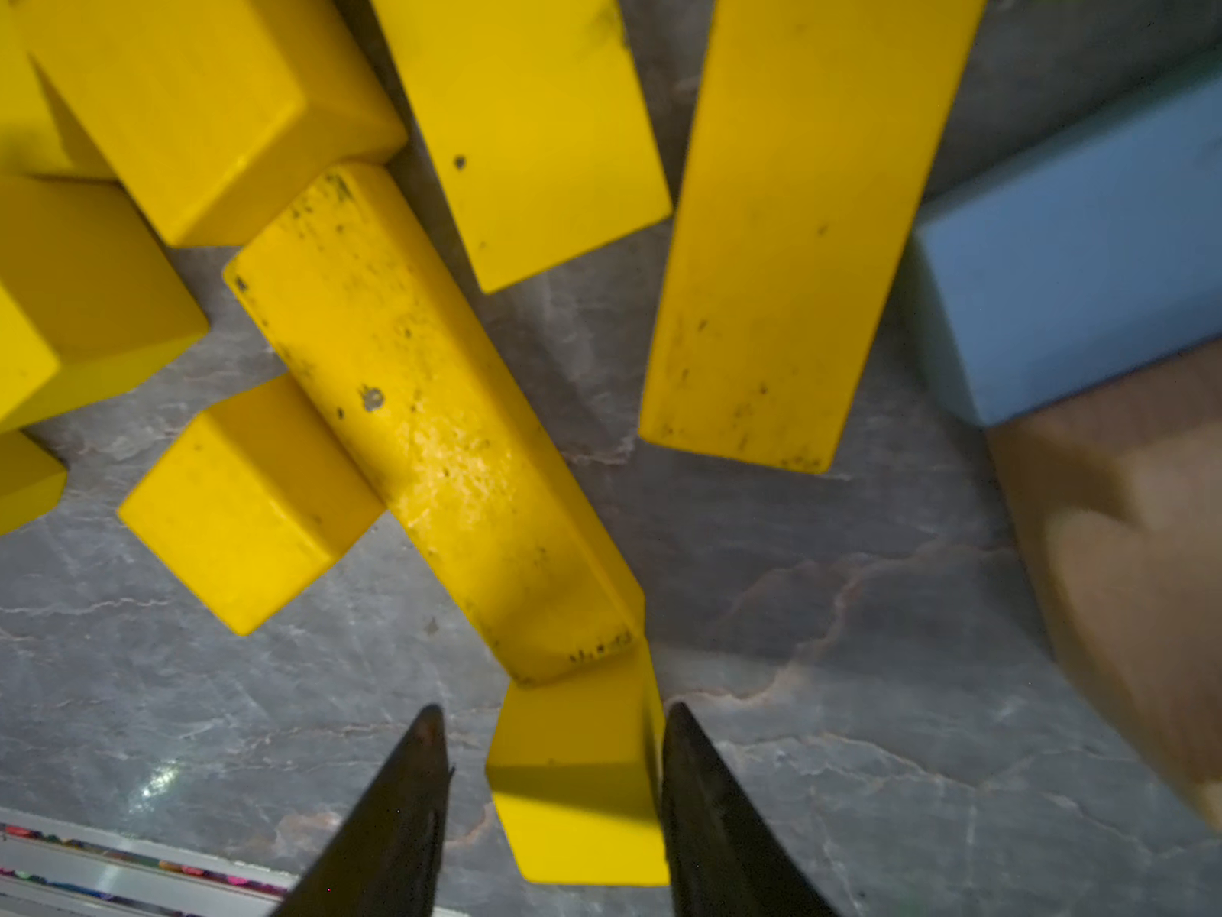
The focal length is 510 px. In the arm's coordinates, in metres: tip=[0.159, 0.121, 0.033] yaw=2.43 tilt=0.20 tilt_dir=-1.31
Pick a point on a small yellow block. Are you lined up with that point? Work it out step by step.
Small yellow block: at (575, 787)
Spot straight below the gripper: (551, 739)
Offset right in the picture ≈ 0.005 m
Offset up in the picture ≈ 0.000 m
Picture right, in the arm's axes = (cos(yaw), sin(yaw)) = (cos(2.43), sin(2.43)) = (-0.757, 0.653)
Picture up, in the arm's axes = (-sin(yaw), cos(yaw)) = (-0.653, -0.757)
Move = offset right × picture right + offset up × picture up = 0.005 × (-0.757, 0.653) + 0.000 × (-0.653, -0.757) = (-0.004, 0.003) m
Target = tip + move = (0.159, 0.121) + (-0.004, 0.003) = (0.155, 0.124) m
Length of the move = √((-0.004)² + 0.003²) = 0.005 m
Lined up (within 0.02 m)? 0.005 < 0.02, so yes
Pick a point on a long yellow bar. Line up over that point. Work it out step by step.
Long yellow bar: at (431, 429)
Spot straight below the gripper: (551, 739)
Offset right in the picture ≈ -0.022 m
Offset up in the picture ≈ 0.052 m
Picture right, in the arm's axes = (cos(yaw), sin(yaw)) = (cos(2.43), sin(2.43)) = (-0.757, 0.653)
Picture up, in the arm's axes = (-sin(yaw), cos(yaw)) = (-0.653, -0.757)
Move = offset right × picture right + offset up × picture up = -0.022 × (-0.757, 0.653) + 0.052 × (-0.653, -0.757) = (-0.017, -0.054) m
Target = tip + move = (0.159, 0.121) + (-0.017, -0.054) = (0.142, 0.067) m
Length of the move = √((-0.017)² + (-0.054)²) = 0.057 m
Lined up to begin with (within 0.02 m)? 0.057 ≥ 0.02, so no
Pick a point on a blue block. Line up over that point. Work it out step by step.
Blue block: at (1097, 238)
Spot straight below the gripper: (551, 739)
Offset right in the picture ≈ 0.066 m
Offset up in the picture ≈ 0.082 m
Picture right, in the arm's axes = (cos(yaw), sin(yaw)) = (cos(2.43), sin(2.43)) = (-0.757, 0.653)
Picture up, in the arm's axes = (-sin(yaw), cos(yaw)) = (-0.653, -0.757)
Move = offset right × picture right + offset up × picture up = 0.066 × (-0.757, 0.653) + 0.082 × (-0.653, -0.757) = (-0.104, -0.019) m
Target = tip + move = (0.159, 0.121) + (-0.104, -0.019) = (0.055, 0.102) m
Length of the move = √((-0.104)² + (-0.019)²) = 0.106 m
Lined up to begin with (within 0.02 m)? 0.106 ≥ 0.02, so no
